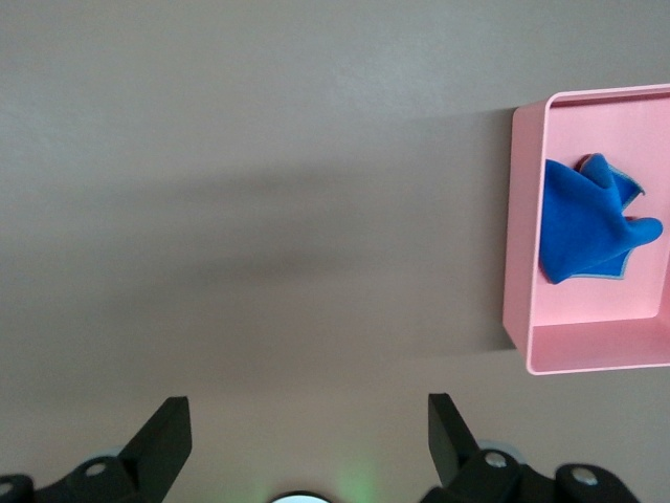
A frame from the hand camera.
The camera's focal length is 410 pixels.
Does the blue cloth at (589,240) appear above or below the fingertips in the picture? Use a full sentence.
The blue cloth at (589,240) appears above the fingertips in the picture.
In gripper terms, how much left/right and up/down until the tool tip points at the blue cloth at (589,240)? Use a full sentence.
The lateral and vertical move bringing the gripper in line with the blue cloth is 12.3in right and 1.5in up.
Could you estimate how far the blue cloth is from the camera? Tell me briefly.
The camera is separated from the blue cloth by 18.8in.
